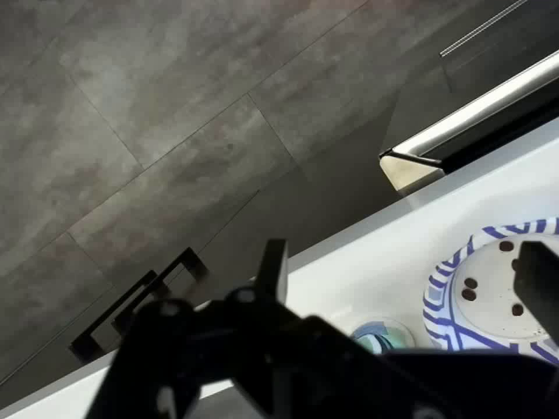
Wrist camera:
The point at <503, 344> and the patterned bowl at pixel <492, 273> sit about 63 millimetres from each other.
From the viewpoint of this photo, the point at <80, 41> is 1452 millimetres away.
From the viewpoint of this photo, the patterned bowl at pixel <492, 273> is 329 millimetres away.
